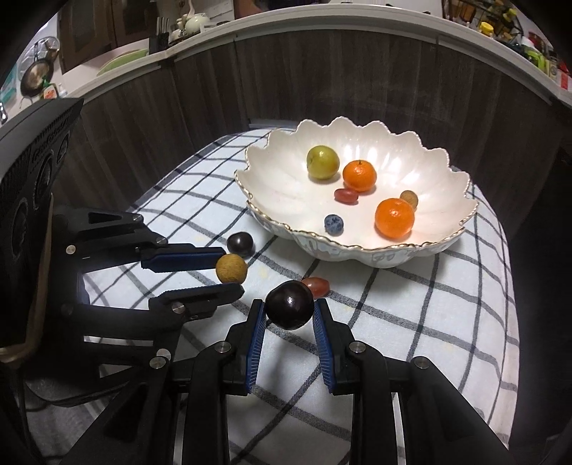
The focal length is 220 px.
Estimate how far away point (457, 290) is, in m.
0.18
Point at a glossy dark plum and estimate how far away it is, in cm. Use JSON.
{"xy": [289, 304], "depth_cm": 11.1}
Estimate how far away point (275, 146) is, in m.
0.30
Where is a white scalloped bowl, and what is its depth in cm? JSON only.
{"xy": [286, 202], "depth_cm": 27.6}
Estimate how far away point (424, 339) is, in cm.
15.4
